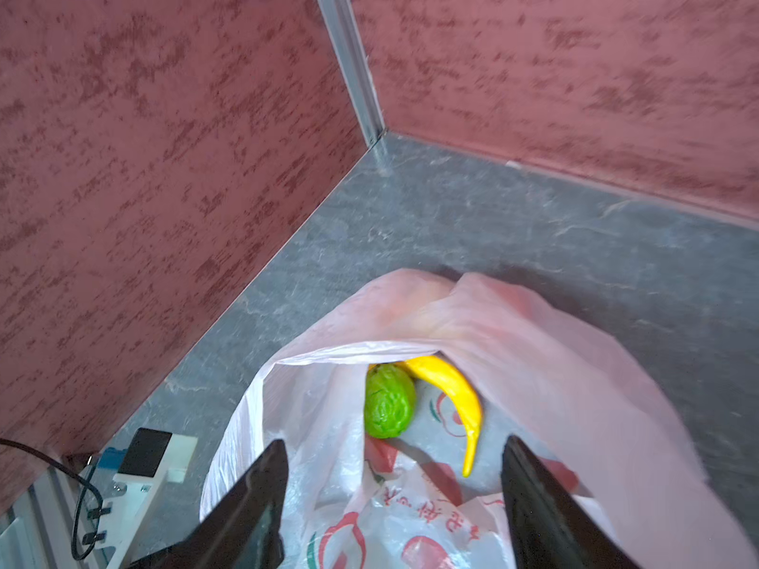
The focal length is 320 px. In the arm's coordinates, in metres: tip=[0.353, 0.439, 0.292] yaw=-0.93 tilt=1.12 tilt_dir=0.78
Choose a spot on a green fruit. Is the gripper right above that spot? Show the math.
Green fruit: at (389, 407)
Where the gripper would land: (463, 504)
Gap right in the picture ≈ -0.058 m
Gap up in the picture ≈ 0.076 m
Picture right, in the arm's axes = (cos(yaw), sin(yaw)) = (cos(-0.93), sin(-0.93)) = (0.598, -0.802)
Picture up, in the arm's axes = (-sin(yaw), cos(yaw)) = (0.802, 0.598)
Move = gap right × picture right + gap up × picture up = -0.058 × (0.598, -0.802) + 0.076 × (0.802, 0.598) = (0.026, 0.092) m
New position = tip + move = (0.353, 0.439) + (0.026, 0.092) = (0.379, 0.531) m
Distance to move = √(0.026² + 0.092²) = 0.096 m
Lined up (within 0.02 m)? 0.096 ≥ 0.02, so no
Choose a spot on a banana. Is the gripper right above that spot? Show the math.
Banana: at (453, 394)
Where the gripper would land: (463, 504)
Gap right in the picture ≈ 0.004 m
Gap up in the picture ≈ 0.092 m
Picture right, in the arm's axes = (cos(yaw), sin(yaw)) = (cos(-0.93), sin(-0.93)) = (0.598, -0.802)
Picture up, in the arm's axes = (-sin(yaw), cos(yaw)) = (0.802, 0.598)
Move = gap right × picture right + gap up × picture up = 0.004 × (0.598, -0.802) + 0.092 × (0.802, 0.598) = (0.076, 0.052) m
New position = tip + move = (0.353, 0.439) + (0.076, 0.052) = (0.429, 0.491) m
Distance to move = √(0.076² + 0.052²) = 0.092 m
Lined up (within 0.02 m)? 0.092 ≥ 0.02, so no
